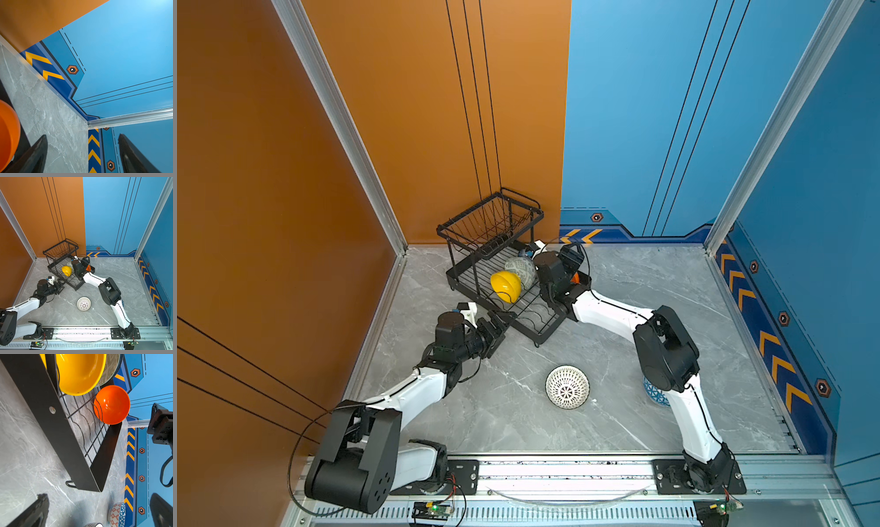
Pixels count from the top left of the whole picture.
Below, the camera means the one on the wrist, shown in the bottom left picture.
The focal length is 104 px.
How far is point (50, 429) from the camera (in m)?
0.148
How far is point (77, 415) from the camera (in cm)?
27.1
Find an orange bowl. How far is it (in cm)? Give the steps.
Position in the image: (111, 405)
Endpoints: (97, 417), (126, 391)
Span in the image = √((126 − 97)² + (417 − 391)²) = 39 px
Real span ≈ 11.6 cm
Depth = focal length × real span / span in the image = 104 × 11.6 / 39 = 30.9 cm
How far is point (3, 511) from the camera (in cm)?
13.5
